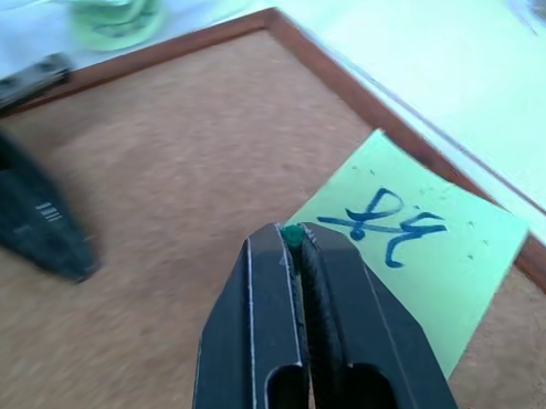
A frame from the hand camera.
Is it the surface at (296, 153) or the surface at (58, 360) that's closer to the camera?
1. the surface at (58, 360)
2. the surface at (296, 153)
1
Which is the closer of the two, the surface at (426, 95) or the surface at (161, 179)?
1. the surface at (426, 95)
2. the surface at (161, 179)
2
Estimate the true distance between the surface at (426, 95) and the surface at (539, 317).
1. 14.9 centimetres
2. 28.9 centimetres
1
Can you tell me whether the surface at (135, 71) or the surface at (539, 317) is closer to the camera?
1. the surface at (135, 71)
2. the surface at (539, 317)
2
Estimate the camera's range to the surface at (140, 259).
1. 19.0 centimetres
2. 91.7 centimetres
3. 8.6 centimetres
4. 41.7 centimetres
1
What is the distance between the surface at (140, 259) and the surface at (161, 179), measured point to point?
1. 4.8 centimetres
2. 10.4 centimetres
1
